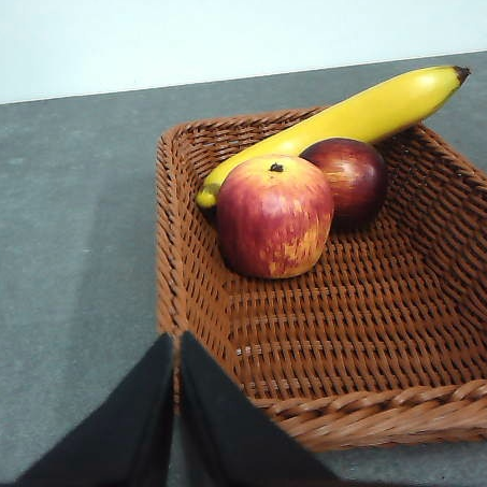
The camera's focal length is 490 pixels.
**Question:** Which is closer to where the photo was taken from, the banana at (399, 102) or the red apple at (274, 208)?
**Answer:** The red apple.

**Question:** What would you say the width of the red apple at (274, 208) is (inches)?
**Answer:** ~2.7 in.

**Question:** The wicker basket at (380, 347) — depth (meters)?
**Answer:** ~0.257 m.

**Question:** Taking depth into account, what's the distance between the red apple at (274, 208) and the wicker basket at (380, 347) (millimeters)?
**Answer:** ~91 mm.

